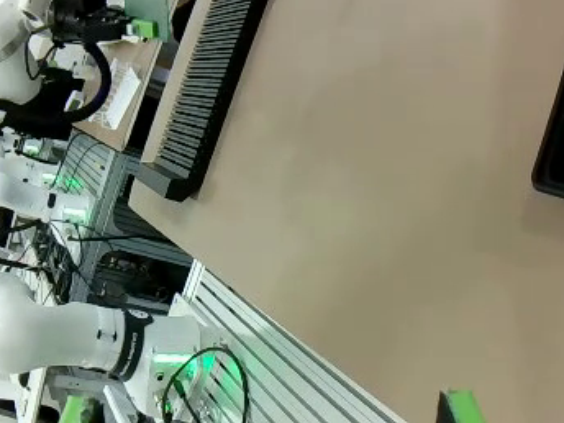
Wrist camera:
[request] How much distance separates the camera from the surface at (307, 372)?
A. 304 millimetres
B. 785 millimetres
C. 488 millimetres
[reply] B. 785 millimetres
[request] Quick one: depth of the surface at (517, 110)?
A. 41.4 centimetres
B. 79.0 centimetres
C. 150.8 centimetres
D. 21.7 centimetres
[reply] A. 41.4 centimetres
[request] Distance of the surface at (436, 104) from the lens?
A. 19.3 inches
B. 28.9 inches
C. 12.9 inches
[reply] A. 19.3 inches
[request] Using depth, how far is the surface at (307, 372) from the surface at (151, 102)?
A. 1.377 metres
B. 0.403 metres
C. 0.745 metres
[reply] A. 1.377 metres
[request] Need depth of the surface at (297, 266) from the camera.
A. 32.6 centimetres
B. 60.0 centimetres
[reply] B. 60.0 centimetres
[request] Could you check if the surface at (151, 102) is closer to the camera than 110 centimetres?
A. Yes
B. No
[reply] B. No
